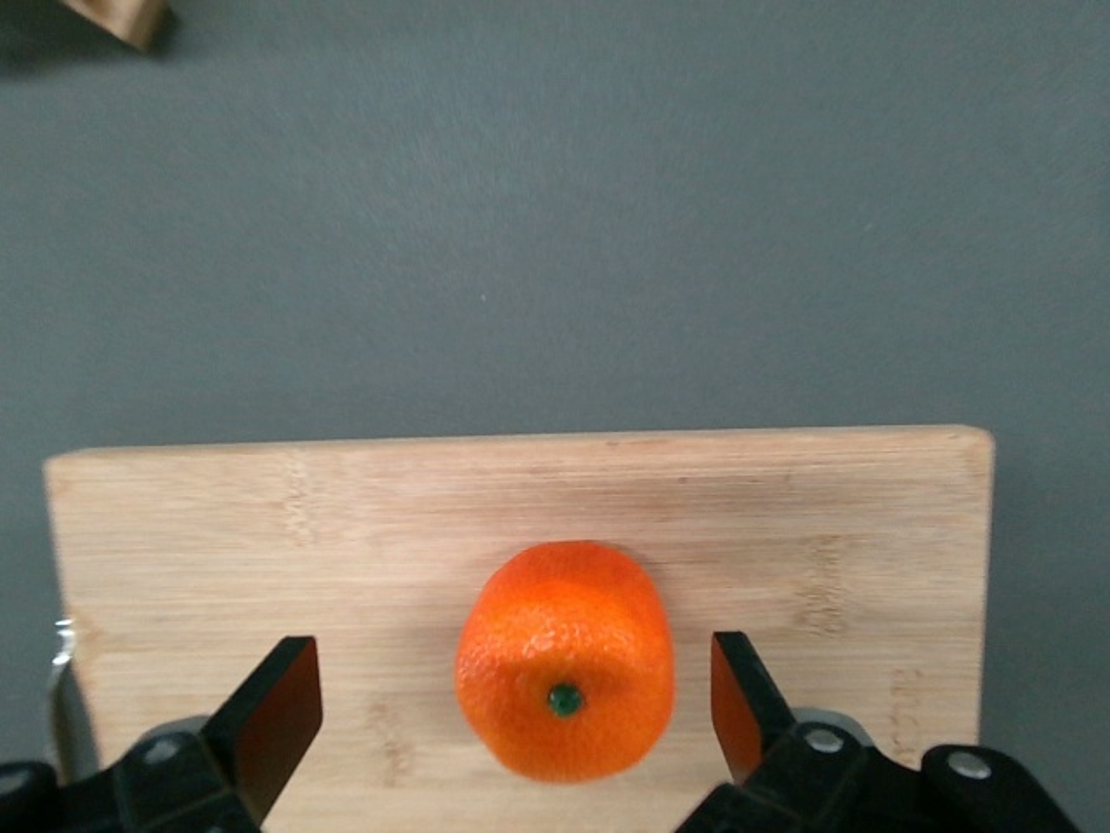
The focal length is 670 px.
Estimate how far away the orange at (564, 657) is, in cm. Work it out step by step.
True span ≈ 7.1 cm
Edges: (564, 542), (564, 781)
Span in the image = 781 - 542 = 239 px
Depth = focal length · true span / span in the image = 670 · 7.1 / 239 = 19.9 cm
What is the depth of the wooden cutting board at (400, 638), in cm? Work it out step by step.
True span ≈ 32.8 cm
Edges: (77, 647), (982, 624)
Span in the image = √((982 - 77)² + (647 - 624)²) = 905 px
Depth = focal length · true span / span in the image = 670 · 32.8 / 905 = 24.3 cm
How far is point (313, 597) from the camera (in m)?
0.242
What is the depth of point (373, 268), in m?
0.236
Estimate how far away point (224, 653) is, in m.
0.247
